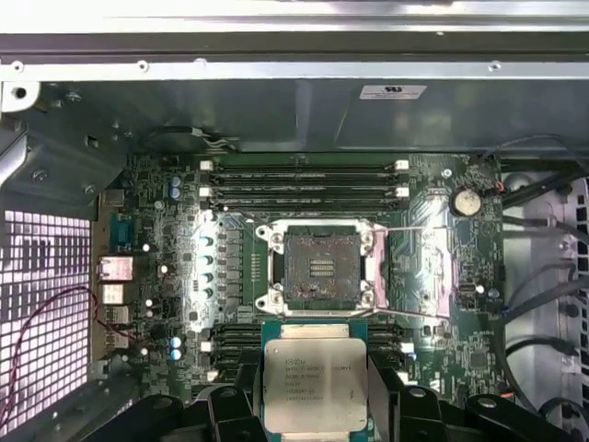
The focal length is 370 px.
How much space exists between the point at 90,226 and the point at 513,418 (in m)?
0.261

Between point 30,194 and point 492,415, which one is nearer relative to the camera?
point 492,415

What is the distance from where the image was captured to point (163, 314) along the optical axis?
27.8cm

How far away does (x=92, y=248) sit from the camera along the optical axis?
25.4 cm

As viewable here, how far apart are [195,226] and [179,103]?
0.122m

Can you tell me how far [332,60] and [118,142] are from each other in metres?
0.158

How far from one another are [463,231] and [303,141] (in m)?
0.145

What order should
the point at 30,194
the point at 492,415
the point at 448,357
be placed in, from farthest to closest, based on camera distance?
the point at 448,357 → the point at 30,194 → the point at 492,415

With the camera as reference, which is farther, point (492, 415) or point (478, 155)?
point (478, 155)

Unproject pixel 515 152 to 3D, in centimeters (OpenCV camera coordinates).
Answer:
(17.9, -5.9, 29.0)

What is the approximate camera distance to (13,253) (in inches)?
7.10

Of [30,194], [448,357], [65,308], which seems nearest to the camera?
[30,194]

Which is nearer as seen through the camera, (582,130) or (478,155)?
(582,130)

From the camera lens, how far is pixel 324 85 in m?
0.169

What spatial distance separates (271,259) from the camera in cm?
28.4

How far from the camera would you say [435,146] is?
27.9 cm

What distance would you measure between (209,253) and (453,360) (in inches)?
8.19

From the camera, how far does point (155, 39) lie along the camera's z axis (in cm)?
14.2

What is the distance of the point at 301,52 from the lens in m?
0.142

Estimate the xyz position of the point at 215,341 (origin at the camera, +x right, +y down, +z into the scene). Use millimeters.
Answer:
(-58, 86, 273)

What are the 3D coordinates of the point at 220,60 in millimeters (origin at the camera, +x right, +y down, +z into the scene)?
(-28, -65, 142)

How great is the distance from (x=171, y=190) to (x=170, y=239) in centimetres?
3.9

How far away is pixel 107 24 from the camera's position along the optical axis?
0.143 meters
